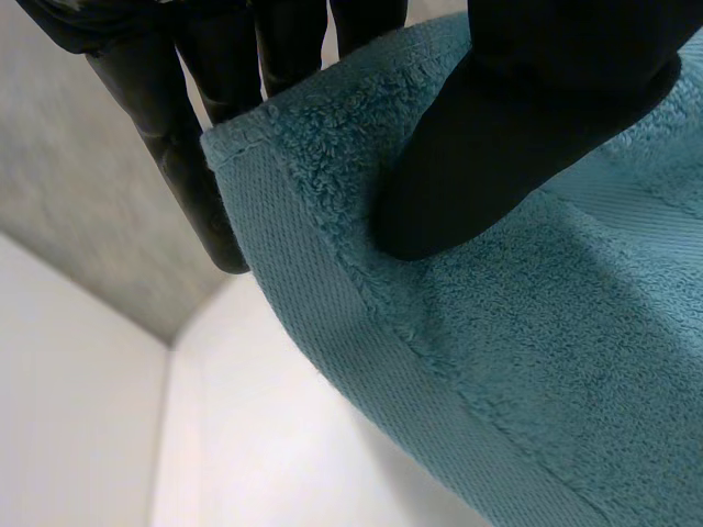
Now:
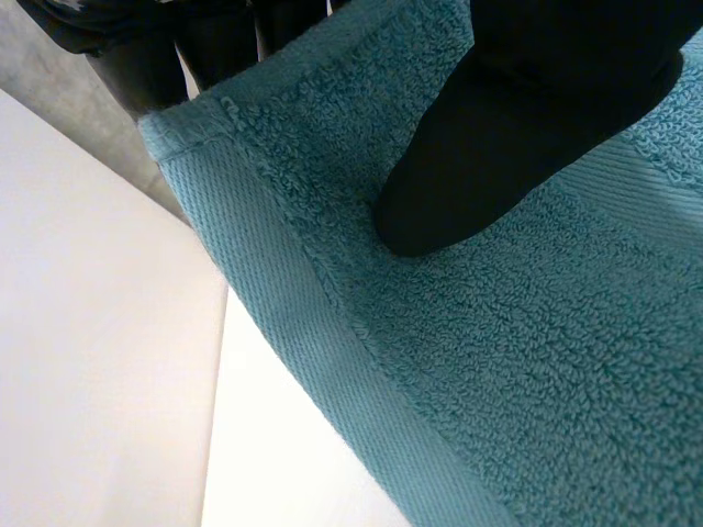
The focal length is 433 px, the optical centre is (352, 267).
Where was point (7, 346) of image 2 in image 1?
out of view
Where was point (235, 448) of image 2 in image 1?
out of view
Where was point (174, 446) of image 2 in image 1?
out of view
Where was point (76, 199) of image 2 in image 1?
[19, 304]
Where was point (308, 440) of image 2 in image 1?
out of view
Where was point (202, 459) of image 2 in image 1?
out of view
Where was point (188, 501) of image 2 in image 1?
out of view
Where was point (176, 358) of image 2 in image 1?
[115, 461]
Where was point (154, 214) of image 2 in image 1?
[96, 312]
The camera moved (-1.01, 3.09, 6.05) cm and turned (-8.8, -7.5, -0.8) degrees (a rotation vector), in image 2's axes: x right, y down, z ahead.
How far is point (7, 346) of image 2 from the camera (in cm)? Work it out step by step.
Match in image 1: out of view, so can't triangulate
Depth ≈ 26.9 cm
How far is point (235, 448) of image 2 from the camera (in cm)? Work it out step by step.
Match in image 1: out of view, so can't triangulate
Depth ≈ 29.1 cm
